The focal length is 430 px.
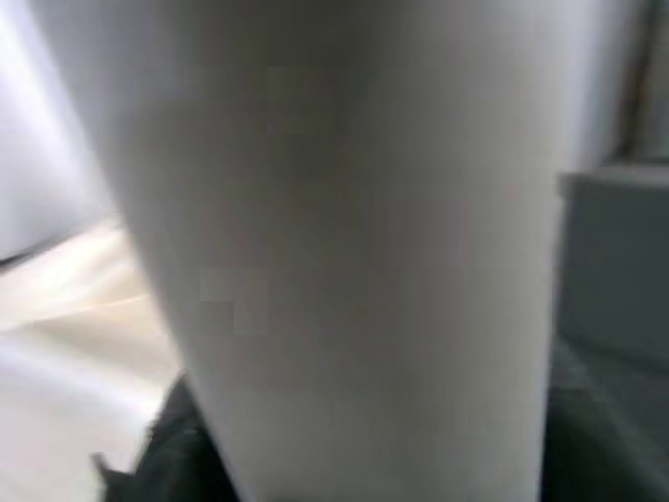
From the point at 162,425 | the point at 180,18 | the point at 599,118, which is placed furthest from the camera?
the point at 599,118

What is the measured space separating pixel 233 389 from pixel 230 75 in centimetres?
4.3

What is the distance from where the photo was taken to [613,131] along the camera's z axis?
912mm

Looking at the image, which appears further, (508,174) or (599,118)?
(599,118)

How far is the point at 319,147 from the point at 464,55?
18mm

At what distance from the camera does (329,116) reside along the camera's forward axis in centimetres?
4.4

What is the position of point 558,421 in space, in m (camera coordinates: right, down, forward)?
(0.033, 0.026, 0.064)

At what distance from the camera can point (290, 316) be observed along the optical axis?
54mm

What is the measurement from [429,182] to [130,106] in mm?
35

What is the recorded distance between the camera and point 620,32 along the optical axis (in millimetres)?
861

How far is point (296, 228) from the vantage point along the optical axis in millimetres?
49

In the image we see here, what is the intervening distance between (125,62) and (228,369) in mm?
41

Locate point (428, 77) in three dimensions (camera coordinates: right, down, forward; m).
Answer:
(0.010, -0.018, 0.045)

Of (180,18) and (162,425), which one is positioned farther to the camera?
(162,425)

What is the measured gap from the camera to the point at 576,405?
63 millimetres

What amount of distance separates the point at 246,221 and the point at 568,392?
0.178 feet

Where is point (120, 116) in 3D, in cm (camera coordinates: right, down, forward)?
(-2.6, -1.6, 5.0)

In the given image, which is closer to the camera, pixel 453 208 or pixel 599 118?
pixel 453 208

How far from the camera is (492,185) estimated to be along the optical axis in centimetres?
5.1

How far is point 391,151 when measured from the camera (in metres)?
0.05

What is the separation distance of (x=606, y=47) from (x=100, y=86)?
3.465 feet

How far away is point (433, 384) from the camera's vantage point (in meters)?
0.06

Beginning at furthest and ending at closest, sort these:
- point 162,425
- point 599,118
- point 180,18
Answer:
point 599,118
point 162,425
point 180,18
